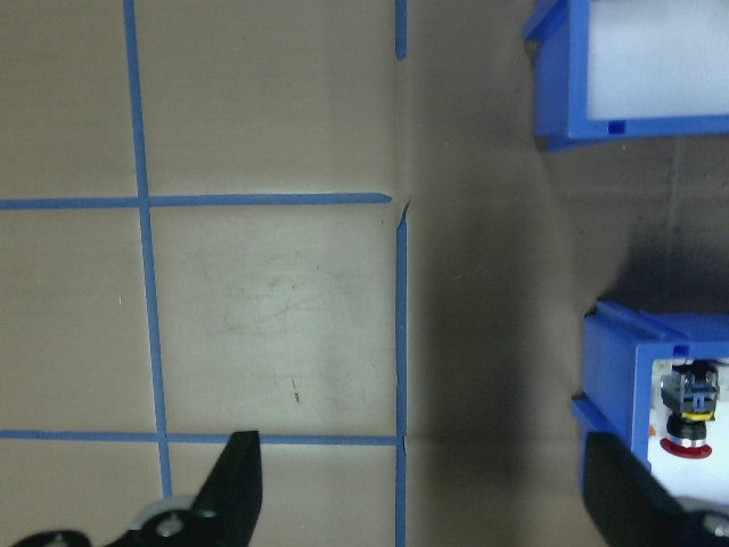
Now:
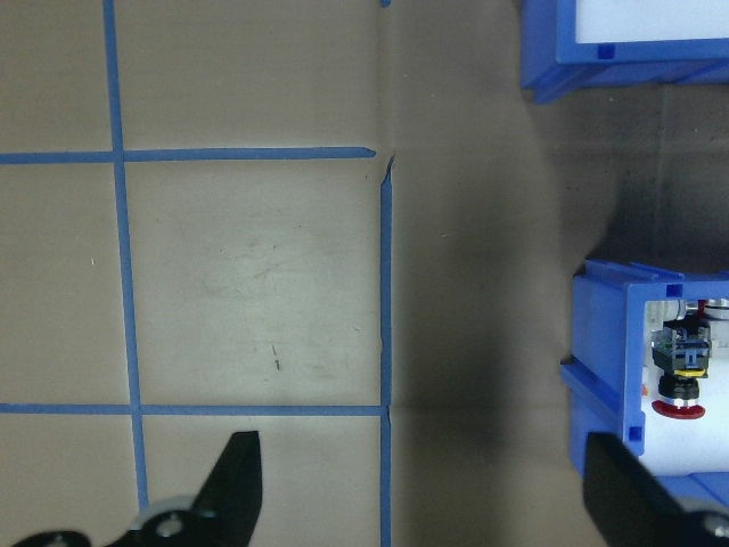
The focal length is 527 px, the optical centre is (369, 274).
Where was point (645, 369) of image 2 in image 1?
[653, 411]
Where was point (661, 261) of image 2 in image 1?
[670, 302]
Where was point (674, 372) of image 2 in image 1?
[682, 414]
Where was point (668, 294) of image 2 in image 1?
[675, 353]
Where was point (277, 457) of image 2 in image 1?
[297, 484]
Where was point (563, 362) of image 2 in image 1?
[574, 398]
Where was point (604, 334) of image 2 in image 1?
[612, 382]
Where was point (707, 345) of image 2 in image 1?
[715, 390]
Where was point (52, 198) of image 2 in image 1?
[82, 240]
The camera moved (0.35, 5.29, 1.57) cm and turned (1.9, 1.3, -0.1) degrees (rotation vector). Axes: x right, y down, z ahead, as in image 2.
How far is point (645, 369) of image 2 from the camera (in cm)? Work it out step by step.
Same point in image 1: (653, 411)
Lens distortion: small
Without the rotation = (653, 411) rotated by (-1.9, -1.3, 0.1) degrees = (640, 429)
Shift in y = 429 - 369 = 60 px
Pixels from centre = 429 - 274 = 155 px
Depth = (focal length * move down - pixels from centre * move ahead) / shift = (527 * 5.29 - 155 * 1.57) / 60 = (2787.83 - 243.35) / 60 = 2544.48 / 60 = 42.4 cm
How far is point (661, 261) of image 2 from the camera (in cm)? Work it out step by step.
Same point in image 1: (670, 302)
Lens distortion: small
Without the rotation = (670, 302) rotated by (-1.9, -1.3, 0.1) degrees = (655, 320)
Shift in y = 320 - 261 = 59 px
Pixels from centre = 320 - 274 = 46 px
Depth = (focal length * move down - pixels from centre * move ahead) / shift = (527 * 5.29 - 46 * 1.57) / 59 = (2787.83 - 72.22) / 59 = 2715.61 / 59 = 46.0 cm
